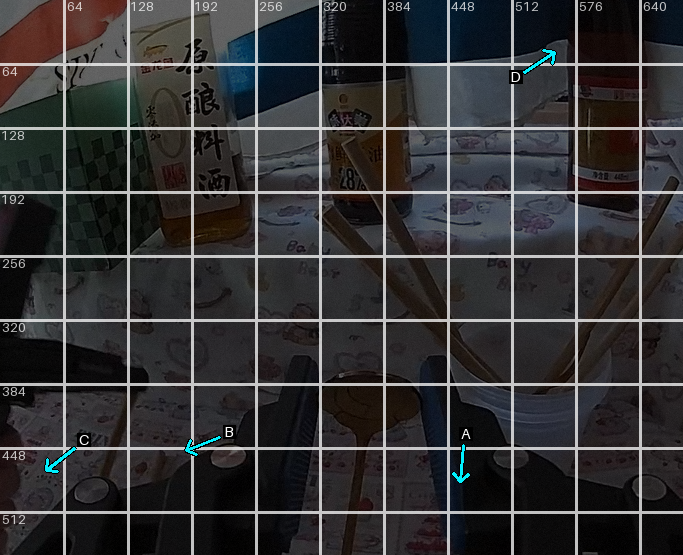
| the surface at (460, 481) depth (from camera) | 77 mm |
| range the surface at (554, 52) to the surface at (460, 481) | 315 mm |
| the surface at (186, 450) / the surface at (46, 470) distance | 132 mm |
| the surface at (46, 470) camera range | 308 mm |
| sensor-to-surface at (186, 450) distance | 338 mm |
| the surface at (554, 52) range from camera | 281 mm |
